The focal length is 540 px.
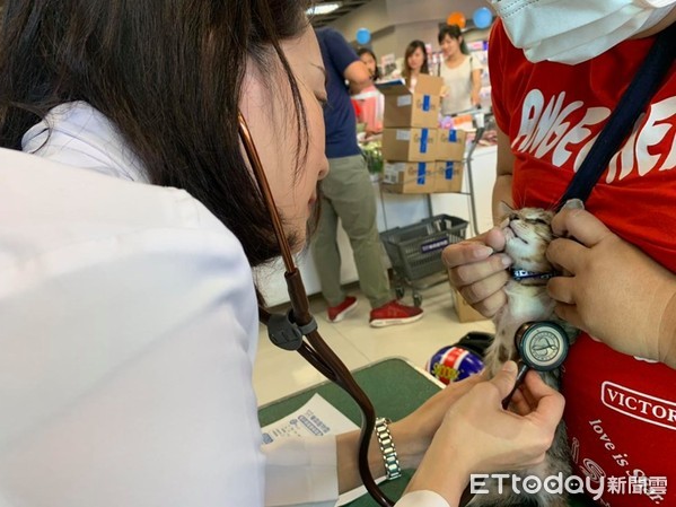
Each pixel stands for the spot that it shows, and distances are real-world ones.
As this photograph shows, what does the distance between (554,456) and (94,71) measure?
0.77m

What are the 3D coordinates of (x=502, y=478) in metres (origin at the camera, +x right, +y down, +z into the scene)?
(0.25, 0.34, 0.81)

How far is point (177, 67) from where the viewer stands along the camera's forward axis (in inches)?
18.2

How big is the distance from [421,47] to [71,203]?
4662 mm

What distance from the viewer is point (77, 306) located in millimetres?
335

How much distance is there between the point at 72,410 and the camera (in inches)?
13.6

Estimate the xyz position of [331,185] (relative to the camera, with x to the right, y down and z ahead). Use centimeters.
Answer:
(-3, -34, 272)

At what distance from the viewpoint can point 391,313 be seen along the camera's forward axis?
9.33 feet

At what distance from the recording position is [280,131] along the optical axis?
543 mm

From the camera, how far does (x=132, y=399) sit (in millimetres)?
355

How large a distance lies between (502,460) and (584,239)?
274 millimetres

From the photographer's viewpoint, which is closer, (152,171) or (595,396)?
(152,171)

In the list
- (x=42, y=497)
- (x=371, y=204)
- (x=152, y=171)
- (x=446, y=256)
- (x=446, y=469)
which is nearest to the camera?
(x=42, y=497)

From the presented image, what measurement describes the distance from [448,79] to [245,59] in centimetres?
426

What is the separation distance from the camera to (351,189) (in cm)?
271

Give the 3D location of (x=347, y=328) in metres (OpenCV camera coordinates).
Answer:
(0.05, 0.40, 2.90)

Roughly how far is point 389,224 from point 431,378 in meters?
2.04

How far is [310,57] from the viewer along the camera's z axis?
0.59m

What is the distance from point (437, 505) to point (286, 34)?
516mm

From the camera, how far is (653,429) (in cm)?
60

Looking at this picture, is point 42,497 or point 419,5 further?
point 419,5

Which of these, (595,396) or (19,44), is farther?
(595,396)

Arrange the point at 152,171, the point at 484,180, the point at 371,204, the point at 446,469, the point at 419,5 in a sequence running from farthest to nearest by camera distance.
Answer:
the point at 419,5 → the point at 484,180 → the point at 371,204 → the point at 446,469 → the point at 152,171
